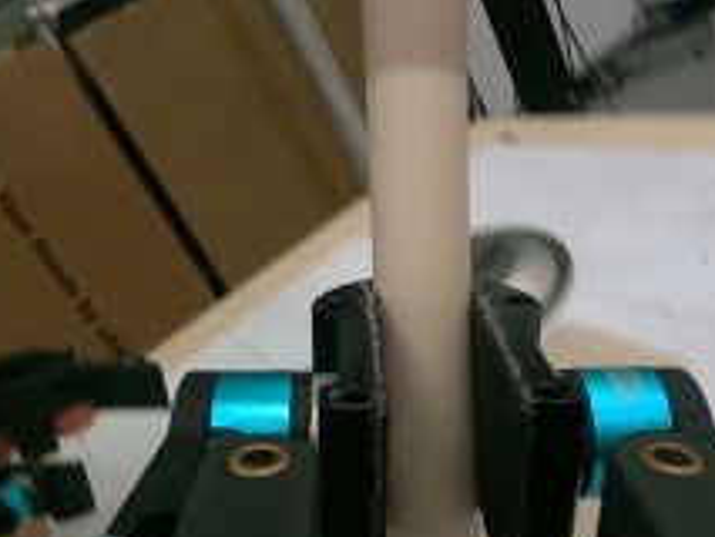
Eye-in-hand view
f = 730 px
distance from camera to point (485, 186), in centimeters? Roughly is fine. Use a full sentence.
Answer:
From the lens, point (485, 186) is about 54 cm away.
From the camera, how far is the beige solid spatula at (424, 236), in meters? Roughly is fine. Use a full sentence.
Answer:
From the viewpoint of this photo, the beige solid spatula at (424, 236) is 0.10 m away.
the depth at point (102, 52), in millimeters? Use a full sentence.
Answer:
Point (102, 52) appears at a camera distance of 1766 mm.
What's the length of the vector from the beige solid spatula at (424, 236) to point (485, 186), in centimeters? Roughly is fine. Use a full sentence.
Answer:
A straight line from the beige solid spatula at (424, 236) to point (485, 186) would be 45 cm long.
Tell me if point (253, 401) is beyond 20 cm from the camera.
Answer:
No.
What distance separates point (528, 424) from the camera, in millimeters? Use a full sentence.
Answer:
In camera coordinates, point (528, 424) has a depth of 71 mm.
